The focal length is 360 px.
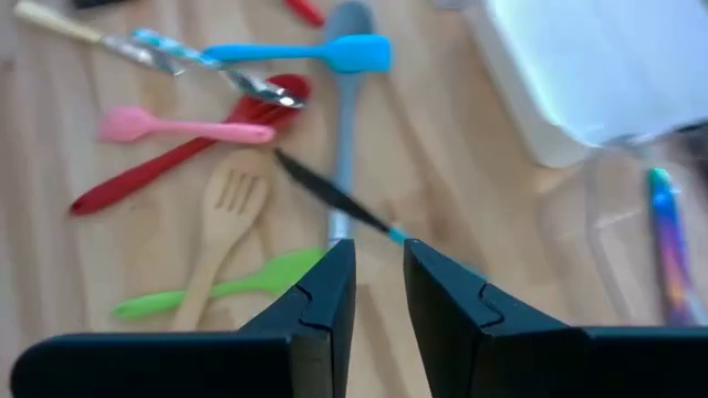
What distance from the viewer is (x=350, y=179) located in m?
0.340

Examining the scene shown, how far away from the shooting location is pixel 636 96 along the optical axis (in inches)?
13.18

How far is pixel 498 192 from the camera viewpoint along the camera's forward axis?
0.334 metres

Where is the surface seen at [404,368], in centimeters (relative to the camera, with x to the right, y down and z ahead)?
(4.5, 14.8, 30.7)

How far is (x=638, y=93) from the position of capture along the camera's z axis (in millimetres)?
335

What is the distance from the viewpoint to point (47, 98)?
0.399m

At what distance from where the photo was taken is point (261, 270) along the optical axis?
336 mm

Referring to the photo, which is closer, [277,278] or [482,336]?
[482,336]

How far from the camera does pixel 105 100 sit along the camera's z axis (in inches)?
15.43

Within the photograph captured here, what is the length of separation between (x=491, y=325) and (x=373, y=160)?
0.297m

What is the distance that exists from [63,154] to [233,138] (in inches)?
7.86

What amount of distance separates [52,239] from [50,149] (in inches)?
3.89

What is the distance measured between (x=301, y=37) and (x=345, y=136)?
0.132 meters

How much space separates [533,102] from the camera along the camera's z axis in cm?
29.9

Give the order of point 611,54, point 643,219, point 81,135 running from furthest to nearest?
point 81,135
point 611,54
point 643,219

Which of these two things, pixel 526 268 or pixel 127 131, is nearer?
pixel 526 268

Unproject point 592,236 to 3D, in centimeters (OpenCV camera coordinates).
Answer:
(21.4, 3.6, 31.9)
